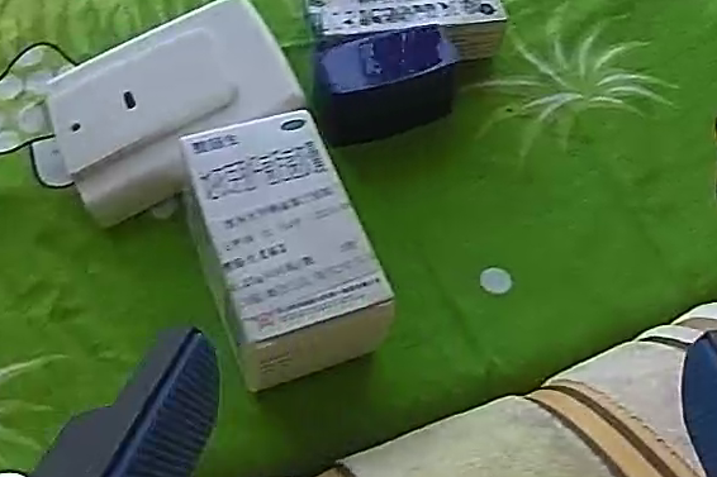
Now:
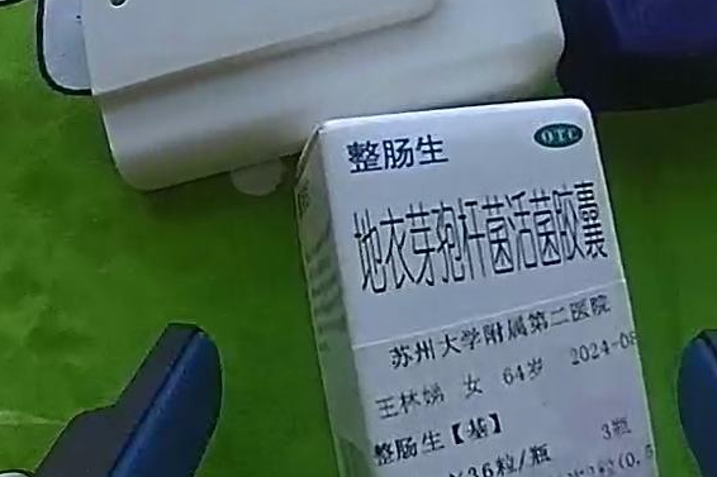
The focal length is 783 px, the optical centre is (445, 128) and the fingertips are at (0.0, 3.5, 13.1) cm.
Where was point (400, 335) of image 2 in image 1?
[229, 214]
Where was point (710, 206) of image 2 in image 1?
[424, 184]
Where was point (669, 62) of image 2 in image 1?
[366, 98]
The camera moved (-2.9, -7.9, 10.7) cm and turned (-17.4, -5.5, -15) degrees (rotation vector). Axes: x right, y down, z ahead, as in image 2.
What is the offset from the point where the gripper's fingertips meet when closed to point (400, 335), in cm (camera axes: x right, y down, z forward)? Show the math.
Same point in image 1: (229, 214)
Lens distortion: small
Corrected for the turn = (229, 214) rotated by (17.4, 5.5, 15) degrees = (320, -73)
Parallax in y = -73 - 335 = -408 px
Pixels from centre = -73 - 128 = -201 px
Depth = (focal length * move down - pixels from centre * move ahead) / parallax = (783 * (-7.9) - (-201) * 10.7) / (-408) = (-6185.7 - (-2150.7)) / (-408) = -4035 / (-408) = 9.9 cm
Right of the camera = (x - centre x) * depth / focal length = (400 - 445) * 9.9 / 783 = -0.6 cm
Down from the camera = (y - centre y) * depth / focal length = (335 - 128) * 9.9 / 783 = 2.6 cm
From the fingertips = (right, down, depth) - fingertips = (-0.6, 2.6, 9.9) - (0.0, 3.5, 13.1) = (-0.6, -0.9, -3.2) cm
Between the fingers? maybe
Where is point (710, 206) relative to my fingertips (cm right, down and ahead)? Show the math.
Same point in image 1: (424, 184)
Lens distortion: small
Corrected for the turn = (424, 184) rotated by (17.4, 5.5, 15) degrees = (517, -52)
Parallax in y = -52 - 206 = -258 px
Pixels from centre = -52 - 128 = -180 px
Depth = (focal length * move down - pixels from centre * move ahead) / parallax = (783 * (-7.9) - (-180) * 10.7) / (-258) = (-6185.7 - (-1926)) / (-258) = -4259.7 / (-258) = 16.5 cm
Right of the camera ~ 5.8 cm
Down from the camera ~ 1.7 cm
From the fingertips = (right, down, depth) - fingertips = (5.8, 1.7, 16.5) - (0.0, 3.5, 13.1) = (5.8, -1.8, 3.4) cm
Between the fingers? no
